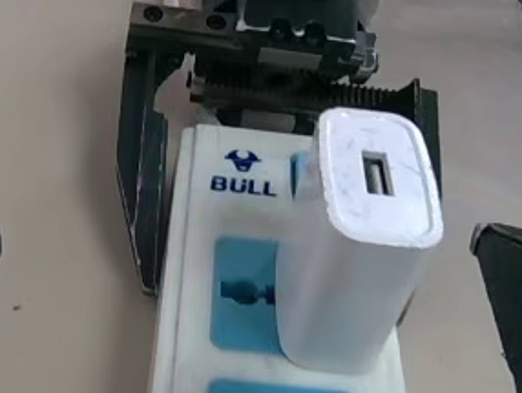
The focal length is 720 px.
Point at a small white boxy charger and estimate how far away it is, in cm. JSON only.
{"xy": [362, 234], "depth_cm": 12.9}
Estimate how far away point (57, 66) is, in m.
0.282
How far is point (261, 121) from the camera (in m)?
0.238
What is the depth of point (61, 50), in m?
0.289
